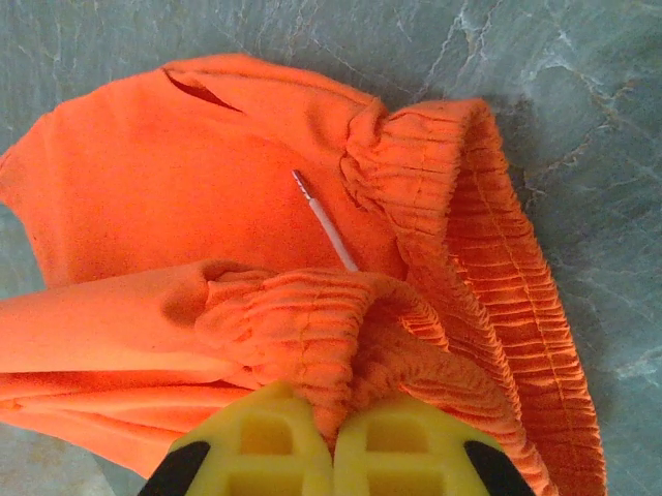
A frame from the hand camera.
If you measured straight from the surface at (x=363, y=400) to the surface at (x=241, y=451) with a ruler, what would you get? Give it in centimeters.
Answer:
2.4 centimetres
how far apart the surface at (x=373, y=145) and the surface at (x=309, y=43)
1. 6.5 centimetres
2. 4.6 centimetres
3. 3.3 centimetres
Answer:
1
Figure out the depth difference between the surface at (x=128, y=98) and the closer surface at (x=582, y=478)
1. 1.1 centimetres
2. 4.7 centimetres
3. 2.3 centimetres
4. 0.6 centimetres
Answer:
2
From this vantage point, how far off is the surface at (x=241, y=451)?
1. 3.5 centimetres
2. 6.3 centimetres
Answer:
2
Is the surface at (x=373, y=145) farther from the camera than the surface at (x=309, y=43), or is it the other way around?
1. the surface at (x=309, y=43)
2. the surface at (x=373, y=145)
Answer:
1
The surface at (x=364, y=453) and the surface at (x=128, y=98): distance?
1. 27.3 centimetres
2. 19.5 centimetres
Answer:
2
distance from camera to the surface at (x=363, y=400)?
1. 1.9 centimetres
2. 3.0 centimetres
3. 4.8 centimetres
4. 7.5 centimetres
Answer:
4
